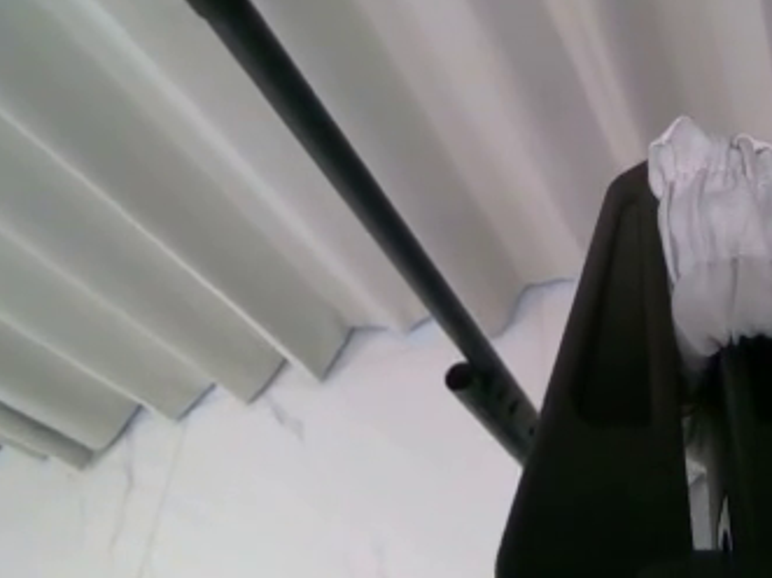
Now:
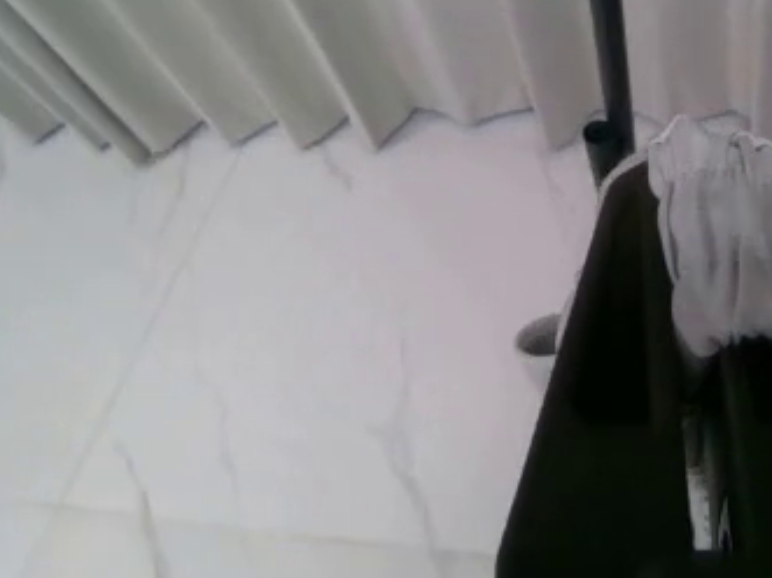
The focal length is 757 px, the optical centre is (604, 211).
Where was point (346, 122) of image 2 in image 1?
[285, 364]
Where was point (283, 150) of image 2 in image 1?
[227, 409]
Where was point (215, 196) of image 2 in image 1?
[168, 478]
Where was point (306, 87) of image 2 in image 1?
[235, 341]
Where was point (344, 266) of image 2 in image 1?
[311, 517]
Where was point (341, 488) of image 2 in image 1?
out of view
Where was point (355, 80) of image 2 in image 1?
[280, 322]
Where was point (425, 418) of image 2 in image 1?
out of view
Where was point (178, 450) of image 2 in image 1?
out of view
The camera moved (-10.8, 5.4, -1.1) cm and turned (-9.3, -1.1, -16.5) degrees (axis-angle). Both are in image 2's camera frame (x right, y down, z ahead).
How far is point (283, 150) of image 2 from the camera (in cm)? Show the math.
Match in image 1: (227, 409)
Lens distortion: small
Corrected for the turn = (227, 409) rotated by (9.3, 1.1, 16.5) degrees = (229, 174)
Parallax in x = 229 - 283 = -54 px
Pixels from centre = 229 - 604 = -375 px
Depth = (focal length × move right - pixels from centre × move ahead) / parallax = (757 × (-10.8) - (-375) × (-1.1)) / (-54) = (-8175.6 - 412.5) / (-54) = -8588.1 / (-54) = 159.0 cm
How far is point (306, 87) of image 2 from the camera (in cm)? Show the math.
Match in image 1: (235, 341)
Lens distortion: small
Corrected for the turn = (235, 341) rotated by (9.3, 1.1, 16.5) degrees = (250, 112)
Parallax in x = 250 - 306 = -56 px
Pixels from centre = 250 - 604 = -354 px
Depth = (focal length × move right - pixels from centre × move ahead) / parallax = (757 × (-10.8) - (-354) × (-1.1)) / (-56) = (-8175.6 - 389.4) / (-56) = -8565 / (-56) = 152.9 cm
